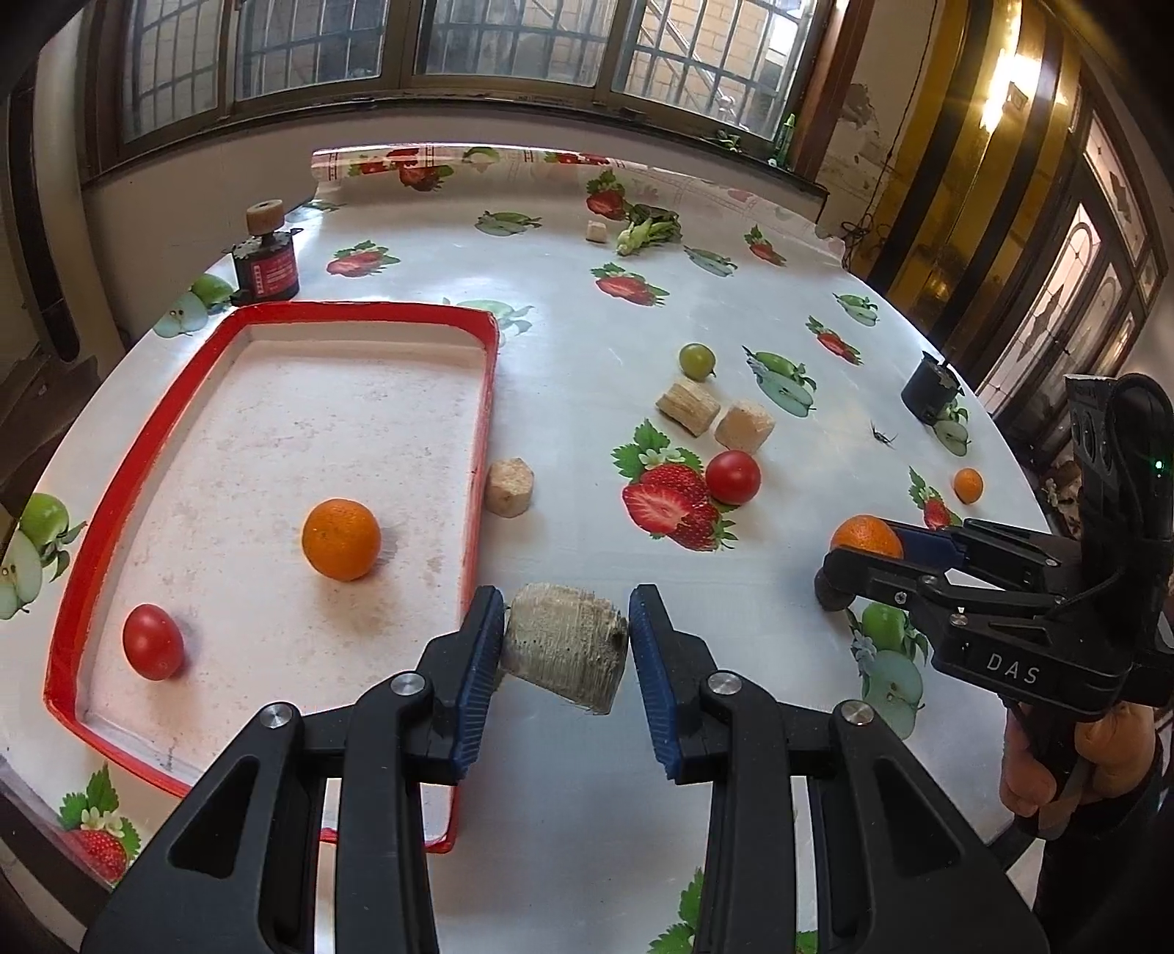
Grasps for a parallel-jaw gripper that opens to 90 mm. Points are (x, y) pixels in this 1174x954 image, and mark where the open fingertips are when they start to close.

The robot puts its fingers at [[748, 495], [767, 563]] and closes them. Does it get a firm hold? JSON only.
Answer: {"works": false, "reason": "finger_hits_object"}

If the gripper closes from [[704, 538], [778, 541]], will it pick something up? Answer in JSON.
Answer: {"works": false, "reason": "misses"}

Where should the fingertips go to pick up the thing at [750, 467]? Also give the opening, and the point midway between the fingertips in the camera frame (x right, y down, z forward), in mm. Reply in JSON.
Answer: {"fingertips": [[677, 480], [771, 491]], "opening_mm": 66, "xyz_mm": [96, 3, 255]}

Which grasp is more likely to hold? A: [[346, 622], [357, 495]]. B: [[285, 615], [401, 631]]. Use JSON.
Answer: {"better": "A", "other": "misses"}

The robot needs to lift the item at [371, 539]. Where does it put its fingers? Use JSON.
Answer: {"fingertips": [[292, 578], [401, 529]]}

